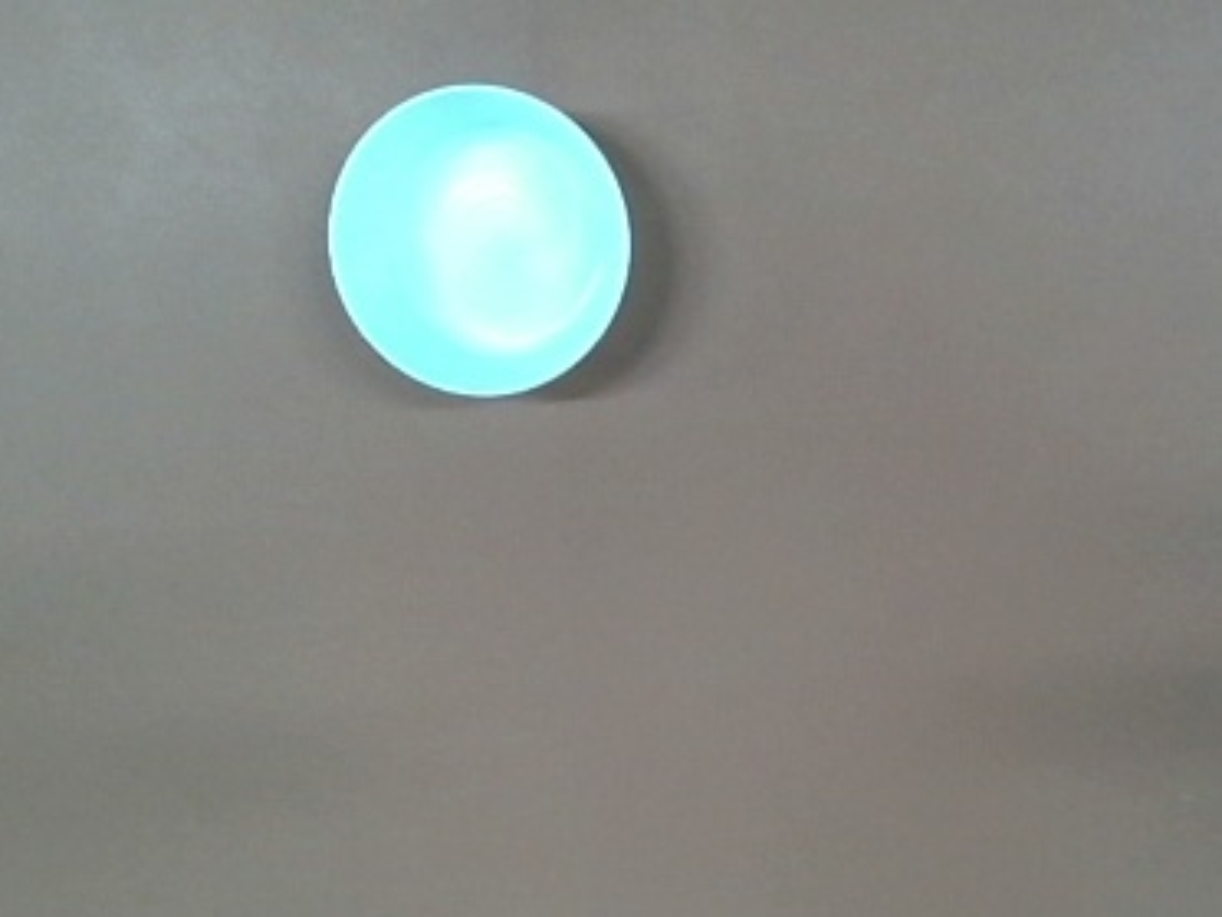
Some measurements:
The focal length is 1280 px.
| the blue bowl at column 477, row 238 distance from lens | 530 millimetres |
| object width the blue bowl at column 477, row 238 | 120 millimetres |
